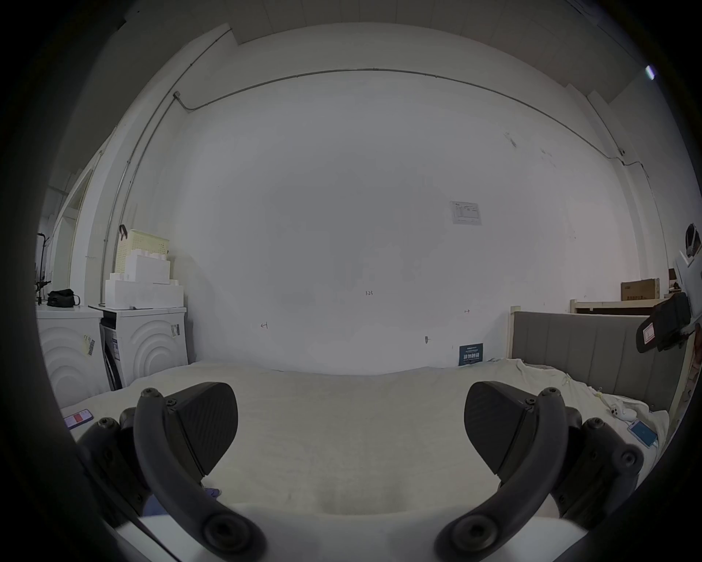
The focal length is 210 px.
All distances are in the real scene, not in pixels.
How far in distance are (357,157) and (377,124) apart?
0.382m

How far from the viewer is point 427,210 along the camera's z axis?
1216 millimetres

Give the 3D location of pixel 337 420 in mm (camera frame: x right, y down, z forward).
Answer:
(-48, 473, 603)

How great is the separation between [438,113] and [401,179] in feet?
2.874

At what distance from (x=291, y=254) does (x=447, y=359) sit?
116.0 centimetres

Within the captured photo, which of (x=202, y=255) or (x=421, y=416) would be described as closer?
(x=421, y=416)

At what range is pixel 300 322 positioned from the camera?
46.88 inches

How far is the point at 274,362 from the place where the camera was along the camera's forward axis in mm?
1172

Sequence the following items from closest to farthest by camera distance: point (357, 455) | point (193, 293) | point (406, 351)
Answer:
point (357, 455) < point (406, 351) < point (193, 293)

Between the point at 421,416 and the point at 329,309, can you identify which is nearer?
the point at 421,416

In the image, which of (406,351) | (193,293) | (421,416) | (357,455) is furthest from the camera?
(193,293)

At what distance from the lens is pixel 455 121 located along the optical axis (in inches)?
50.16

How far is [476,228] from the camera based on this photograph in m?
1.193

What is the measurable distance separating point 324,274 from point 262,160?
3.359ft

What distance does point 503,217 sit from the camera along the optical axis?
1.190m

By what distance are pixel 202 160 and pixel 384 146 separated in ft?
5.247

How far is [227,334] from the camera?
1.205 meters

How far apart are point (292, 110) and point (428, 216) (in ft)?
4.820

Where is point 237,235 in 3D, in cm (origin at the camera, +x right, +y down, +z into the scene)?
(-78.6, -31.5, 126.3)

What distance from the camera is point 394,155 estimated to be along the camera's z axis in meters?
1.256

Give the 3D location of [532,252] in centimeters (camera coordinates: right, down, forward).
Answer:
(135.5, -21.9, 115.9)

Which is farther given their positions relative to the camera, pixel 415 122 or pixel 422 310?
pixel 415 122

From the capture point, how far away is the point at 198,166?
1.348m
